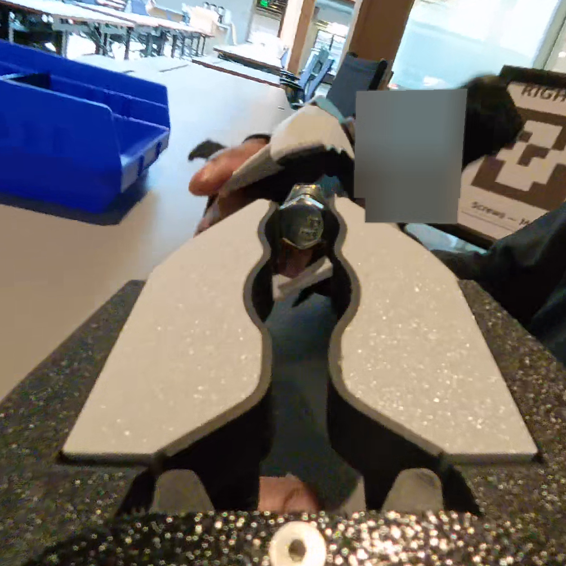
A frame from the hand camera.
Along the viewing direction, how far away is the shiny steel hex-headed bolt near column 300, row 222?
Around 5.1in.

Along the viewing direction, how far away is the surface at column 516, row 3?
Around 121.6in.

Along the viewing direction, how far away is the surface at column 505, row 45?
Around 123.4in.

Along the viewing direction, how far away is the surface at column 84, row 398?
Around 2.9in.

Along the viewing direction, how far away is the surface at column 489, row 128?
Around 9.5in.

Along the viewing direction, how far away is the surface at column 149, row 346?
Around 3.2in.

